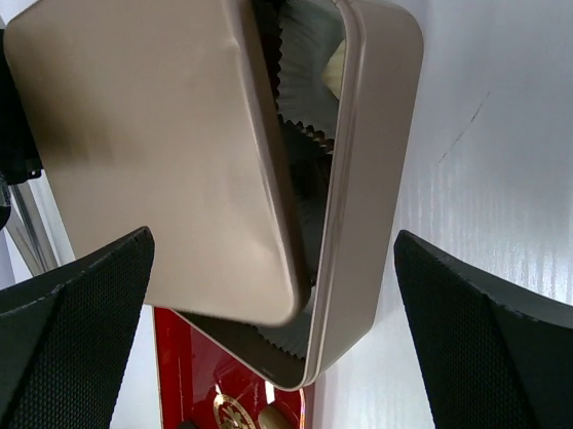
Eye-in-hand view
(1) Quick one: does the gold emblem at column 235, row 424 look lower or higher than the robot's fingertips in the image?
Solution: lower
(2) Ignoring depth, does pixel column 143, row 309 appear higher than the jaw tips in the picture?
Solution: no
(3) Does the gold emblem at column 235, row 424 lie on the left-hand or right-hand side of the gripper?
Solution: left
